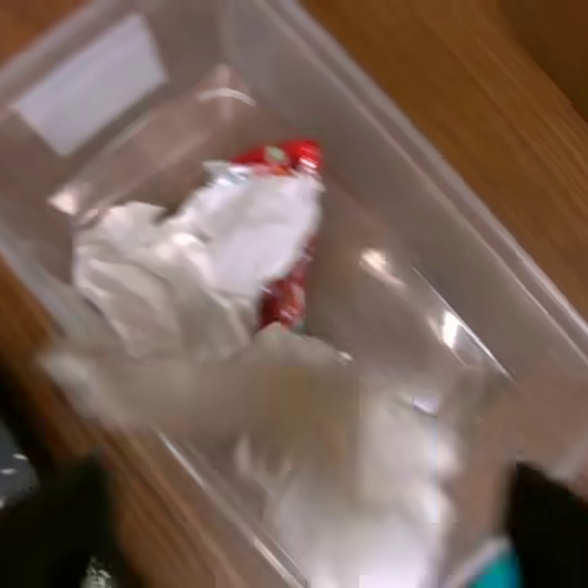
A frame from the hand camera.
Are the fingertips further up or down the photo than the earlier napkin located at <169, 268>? The fingertips are further down in the photo.
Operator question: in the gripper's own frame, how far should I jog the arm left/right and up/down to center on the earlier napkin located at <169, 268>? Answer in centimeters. Go 8.0 centimeters to the left and 4.7 centimeters down.
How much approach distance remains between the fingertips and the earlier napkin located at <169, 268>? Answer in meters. 0.208 meters in the pointing direction.
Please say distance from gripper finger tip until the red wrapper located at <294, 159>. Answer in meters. My estimate: 0.237 meters.
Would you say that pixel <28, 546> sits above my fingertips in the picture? No.
